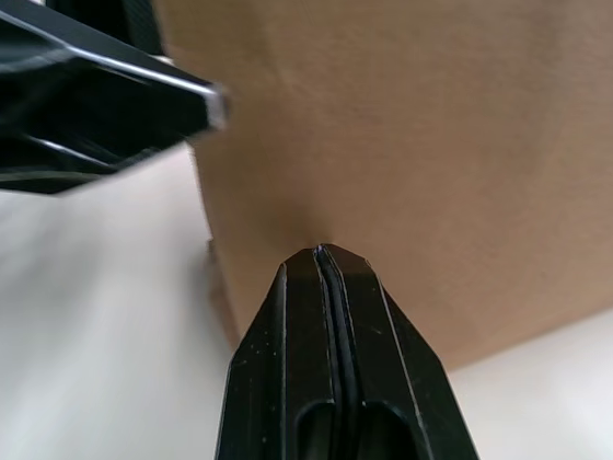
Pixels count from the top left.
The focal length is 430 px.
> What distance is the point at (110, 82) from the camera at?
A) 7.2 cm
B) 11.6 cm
A)
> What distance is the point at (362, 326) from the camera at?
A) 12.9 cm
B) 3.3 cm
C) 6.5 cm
C)
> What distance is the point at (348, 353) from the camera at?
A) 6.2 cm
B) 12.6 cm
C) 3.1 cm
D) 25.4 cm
A)
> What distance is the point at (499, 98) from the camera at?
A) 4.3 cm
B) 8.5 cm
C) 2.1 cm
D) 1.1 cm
B)
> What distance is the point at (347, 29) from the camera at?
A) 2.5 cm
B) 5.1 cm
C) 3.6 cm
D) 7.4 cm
D)
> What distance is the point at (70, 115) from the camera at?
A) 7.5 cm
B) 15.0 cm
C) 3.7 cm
A)
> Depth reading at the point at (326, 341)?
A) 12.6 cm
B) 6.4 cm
B)
